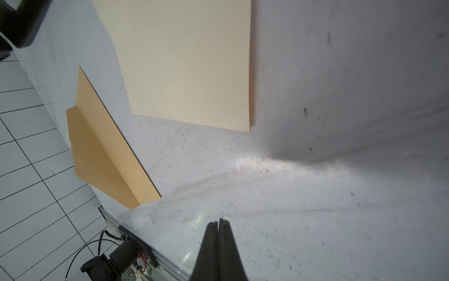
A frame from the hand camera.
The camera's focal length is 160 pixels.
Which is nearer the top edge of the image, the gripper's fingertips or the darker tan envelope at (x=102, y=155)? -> the darker tan envelope at (x=102, y=155)
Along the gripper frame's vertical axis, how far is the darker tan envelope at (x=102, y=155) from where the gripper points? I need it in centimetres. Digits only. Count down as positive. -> 7.8
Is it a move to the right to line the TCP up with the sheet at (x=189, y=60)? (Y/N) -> N
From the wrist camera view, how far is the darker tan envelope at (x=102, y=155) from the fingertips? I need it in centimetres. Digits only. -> 32.2
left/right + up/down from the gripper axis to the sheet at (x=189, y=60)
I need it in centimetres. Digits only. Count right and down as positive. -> [-2.5, -8.5]
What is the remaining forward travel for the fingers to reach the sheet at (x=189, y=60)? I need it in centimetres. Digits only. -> 7.0
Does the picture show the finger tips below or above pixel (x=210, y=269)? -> above
